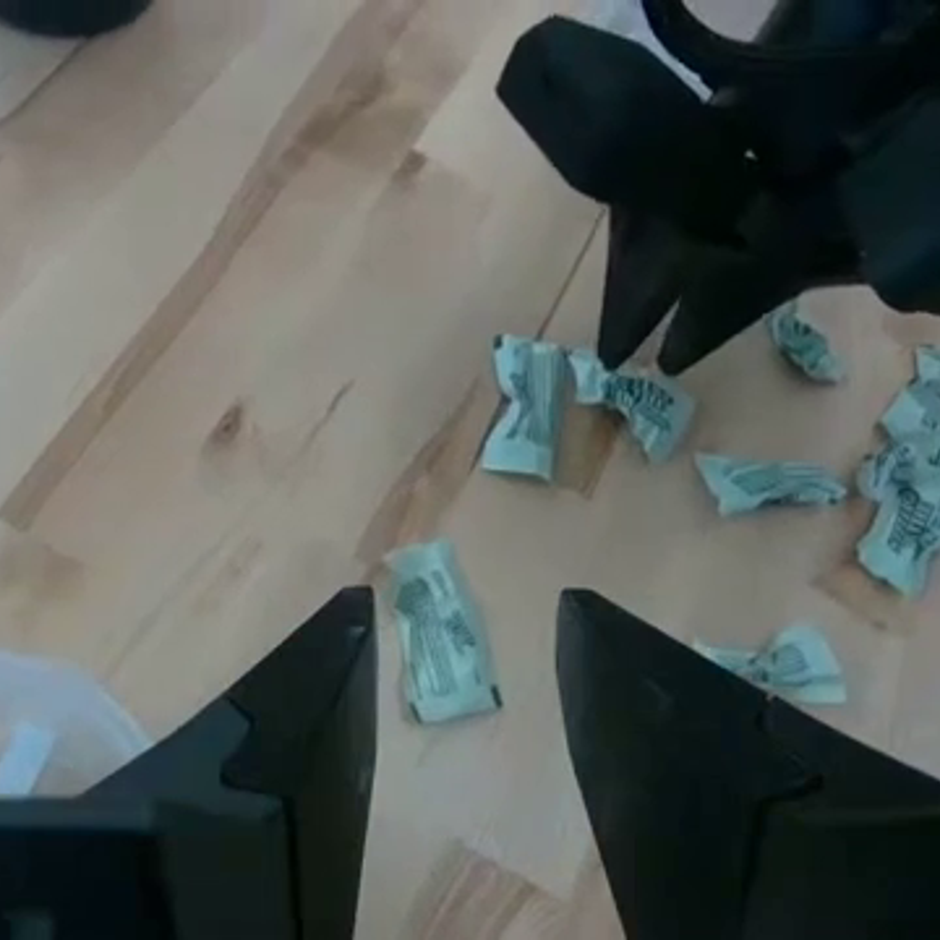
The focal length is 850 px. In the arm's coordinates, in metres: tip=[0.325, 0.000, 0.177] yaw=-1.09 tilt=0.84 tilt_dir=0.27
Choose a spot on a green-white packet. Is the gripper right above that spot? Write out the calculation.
Green-white packet: at (453, 693)
Going straight down, the gripper lands at: (306, 784)
Offset right in the picture: about 0.045 m
Offset up in the picture: about 0.028 m
Picture right, in the arm's axes = (cos(yaw), sin(yaw)) = (cos(-1.09), sin(-1.09)) = (0.462, -0.887)
Picture up, in the arm's axes = (-sin(yaw), cos(yaw)) = (0.887, 0.462)
Move = offset right * picture right + offset up * picture up = 0.045 * (0.462, -0.887) + 0.028 * (0.887, 0.462) = (0.046, -0.027) m
New position = tip + move = (0.325, 0.000) + (0.046, -0.027) = (0.371, -0.027) m
Distance to move = sqrt(0.046^2 + (-0.027)^2) = 0.053 m
Lined up (within 0.02 m)? 0.053 >= 0.02, so no
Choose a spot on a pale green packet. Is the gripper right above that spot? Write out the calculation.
Pale green packet: at (748, 484)
Going straight down, the gripper lands at: (306, 784)
Offset right in the picture: about 0.157 m
Offset up in the picture: about 0.107 m
Picture right, in the arm's axes = (cos(yaw), sin(yaw)) = (cos(-1.09), sin(-1.09)) = (0.462, -0.887)
Picture up, in the arm's axes = (-sin(yaw), cos(yaw)) = (0.887, 0.462)
Move = offset right * picture right + offset up * picture up = 0.157 * (0.462, -0.887) + 0.107 * (0.887, 0.462) = (0.167, -0.090) m
New position = tip + move = (0.325, 0.000) + (0.167, -0.090) = (0.492, -0.090) m
Distance to move = sqrt(0.167^2 + (-0.090)^2) = 0.190 m
Lined up (within 0.02 m)? 0.190 >= 0.02, so no
